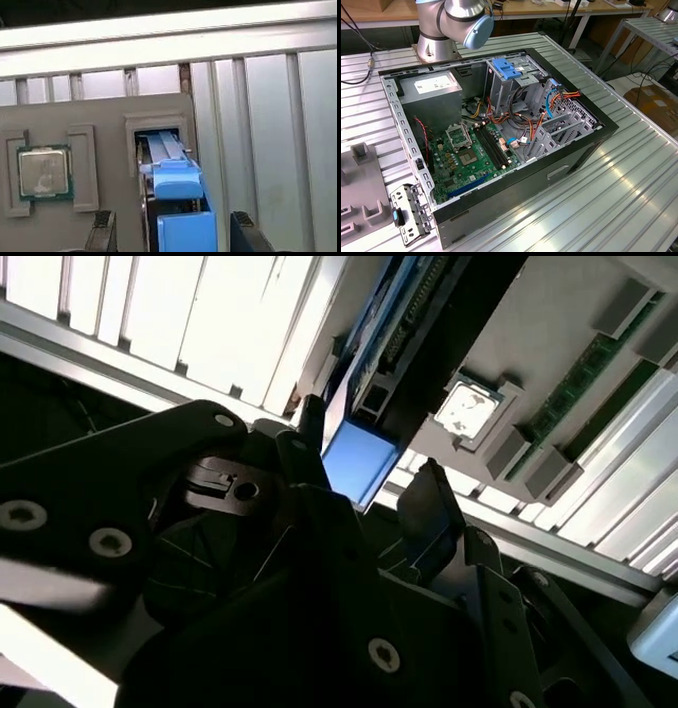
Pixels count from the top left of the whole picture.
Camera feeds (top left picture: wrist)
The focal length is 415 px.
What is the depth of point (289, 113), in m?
0.305
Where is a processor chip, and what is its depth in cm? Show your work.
Position in the image: (45, 171)
Opposite edges: (43, 147), (46, 199)
Span in the image = √((46 - 43)² + (199 - 147)²) = 52 px
True span ≈ 3.6 cm
Depth = focal length × true span / span in the image = 415 × 3.6 / 52 = 28.7 cm
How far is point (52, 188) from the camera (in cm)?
28.1
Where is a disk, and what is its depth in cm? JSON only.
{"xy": [183, 247], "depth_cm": 14.4}
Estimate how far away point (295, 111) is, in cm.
30.5
